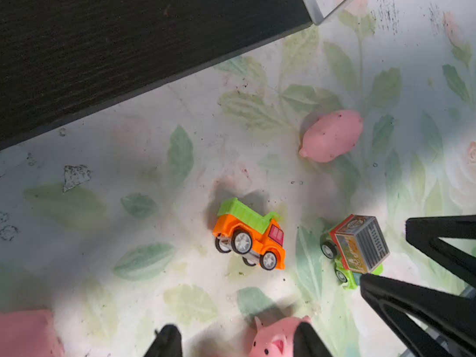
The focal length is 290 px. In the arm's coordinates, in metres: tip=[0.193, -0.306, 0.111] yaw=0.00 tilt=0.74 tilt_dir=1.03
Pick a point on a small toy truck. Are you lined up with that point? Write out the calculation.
Small toy truck: pixel (247, 233)
Going straight down, the gripper lands at: (169, 271)
Gap right in the picture ≈ 0.040 m
Gap up in the picture ≈ 0.022 m
Picture right, in the arm's axes = (cos(yaw), sin(yaw)) = (cos(0.00), sin(0.00)) = (1.000, 0.000)
Picture up, in the arm's axes = (-sin(yaw), cos(yaw)) = (0.000, 1.000)
Move = gap right * picture right + gap up * picture up = 0.040 * (1.000, 0.000) + 0.022 * (0.000, 1.000) = (0.040, 0.022) m
Goal = tip + move = (0.193, -0.306) + (0.040, 0.022) = (0.233, -0.284) m
Distance to move = sqrt(0.040^2 + 0.022^2) = 0.046 m
Lined up (within 0.02 m)? 0.046 >= 0.02, so no
